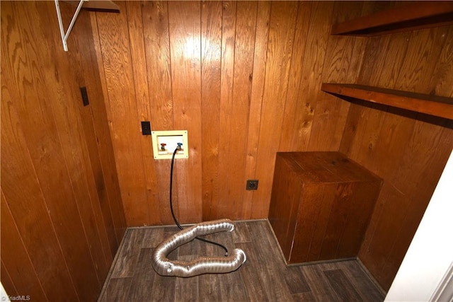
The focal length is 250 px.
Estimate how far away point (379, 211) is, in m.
1.588
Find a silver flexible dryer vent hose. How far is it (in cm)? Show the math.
Pixel: (199, 262)
Edge pixels: (152, 259), (243, 250)
Span in pixels = sqrt((243 - 152)^2 + (259 - 250)^2) = 91 px
True span ≈ 59.6 cm
Depth = focal length * true span / span in pixels = 250 * 59.6 / 91 = 163.7 cm
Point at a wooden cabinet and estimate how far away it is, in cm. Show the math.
Pixel: (320, 204)
Edge pixels: (313, 261), (327, 152)
Span in pixels = sqrt((327 - 313)^2 + (261 - 152)^2) = 110 px
True span ≈ 72.4 cm
Depth = focal length * true span / span in pixels = 250 * 72.4 / 110 = 164.5 cm
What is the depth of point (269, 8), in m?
1.525
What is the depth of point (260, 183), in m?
1.985
